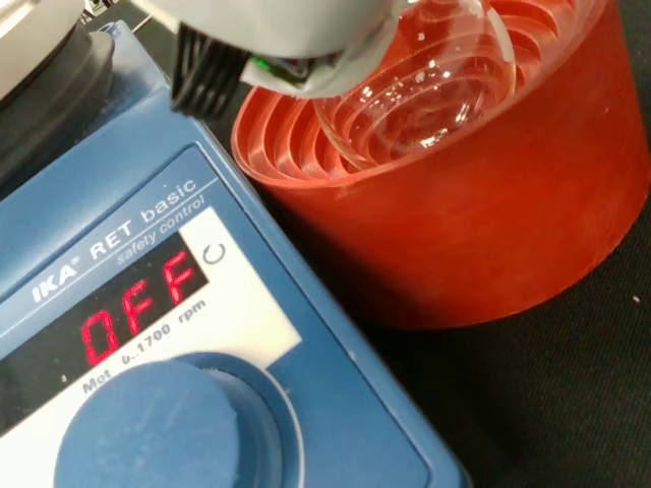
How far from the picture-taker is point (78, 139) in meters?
0.184

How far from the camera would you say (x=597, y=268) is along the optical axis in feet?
0.454

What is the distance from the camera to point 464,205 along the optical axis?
12.1cm

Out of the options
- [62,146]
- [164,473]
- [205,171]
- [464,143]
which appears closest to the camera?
[164,473]

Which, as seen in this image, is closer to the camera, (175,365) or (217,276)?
(175,365)

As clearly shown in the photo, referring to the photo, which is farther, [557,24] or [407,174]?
[557,24]

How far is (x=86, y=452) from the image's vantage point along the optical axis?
0.096m

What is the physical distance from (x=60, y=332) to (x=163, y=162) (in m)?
0.043

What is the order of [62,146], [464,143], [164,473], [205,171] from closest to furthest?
[164,473] < [464,143] < [205,171] < [62,146]

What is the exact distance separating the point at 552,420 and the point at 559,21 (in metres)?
0.087

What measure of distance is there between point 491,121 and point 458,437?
0.063 meters

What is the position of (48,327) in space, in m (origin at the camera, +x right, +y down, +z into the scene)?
(-0.057, 0.017, 0.128)

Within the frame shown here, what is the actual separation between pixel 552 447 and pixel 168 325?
75 mm

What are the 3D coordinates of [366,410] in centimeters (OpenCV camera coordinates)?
(0.6, 2.6, 9.9)

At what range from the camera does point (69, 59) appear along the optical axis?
0.186 metres

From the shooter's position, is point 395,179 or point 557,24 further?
point 557,24

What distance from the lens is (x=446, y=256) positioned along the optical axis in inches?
5.11

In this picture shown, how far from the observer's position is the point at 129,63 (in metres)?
0.216

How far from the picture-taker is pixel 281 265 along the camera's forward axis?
117 millimetres

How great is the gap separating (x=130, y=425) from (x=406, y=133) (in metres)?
0.101

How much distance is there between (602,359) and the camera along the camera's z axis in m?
0.123

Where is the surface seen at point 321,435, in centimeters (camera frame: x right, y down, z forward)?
(-0.1, 3.0, 9.9)

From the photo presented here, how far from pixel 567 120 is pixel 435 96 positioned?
0.045 metres
